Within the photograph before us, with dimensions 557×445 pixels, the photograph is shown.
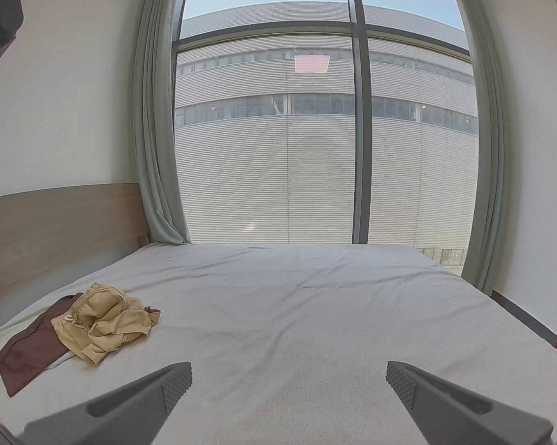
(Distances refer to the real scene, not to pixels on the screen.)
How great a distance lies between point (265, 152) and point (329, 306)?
47.68 inches

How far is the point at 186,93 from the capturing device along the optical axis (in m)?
1.492

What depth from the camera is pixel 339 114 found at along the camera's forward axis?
146.2 centimetres

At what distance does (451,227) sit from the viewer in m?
1.350

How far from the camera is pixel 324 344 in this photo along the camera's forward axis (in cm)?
45.0

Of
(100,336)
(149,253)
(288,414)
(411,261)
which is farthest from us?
(149,253)

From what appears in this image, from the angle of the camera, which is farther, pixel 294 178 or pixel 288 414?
pixel 294 178

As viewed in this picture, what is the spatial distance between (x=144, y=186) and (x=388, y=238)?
1.781 metres

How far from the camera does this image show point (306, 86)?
4.756ft

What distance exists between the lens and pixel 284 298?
70.0 centimetres

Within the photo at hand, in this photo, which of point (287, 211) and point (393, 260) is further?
point (287, 211)

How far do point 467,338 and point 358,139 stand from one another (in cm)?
134.6

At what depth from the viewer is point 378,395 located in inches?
11.37

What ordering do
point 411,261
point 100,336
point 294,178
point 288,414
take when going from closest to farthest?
point 288,414
point 100,336
point 411,261
point 294,178

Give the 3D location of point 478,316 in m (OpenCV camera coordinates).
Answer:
(0.650, 0.278, 0.476)

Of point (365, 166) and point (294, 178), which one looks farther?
point (294, 178)

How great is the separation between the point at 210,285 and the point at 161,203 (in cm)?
94.6

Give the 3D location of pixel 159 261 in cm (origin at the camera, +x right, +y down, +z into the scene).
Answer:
(-67.9, 20.3, 110.9)

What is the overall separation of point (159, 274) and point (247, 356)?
0.697 metres

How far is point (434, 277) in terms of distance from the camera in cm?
81.1

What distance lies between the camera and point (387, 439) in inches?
7.76

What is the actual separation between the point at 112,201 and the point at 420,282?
1.789 meters

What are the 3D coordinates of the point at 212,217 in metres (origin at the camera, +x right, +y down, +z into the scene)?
(-0.500, -0.045, 1.597)
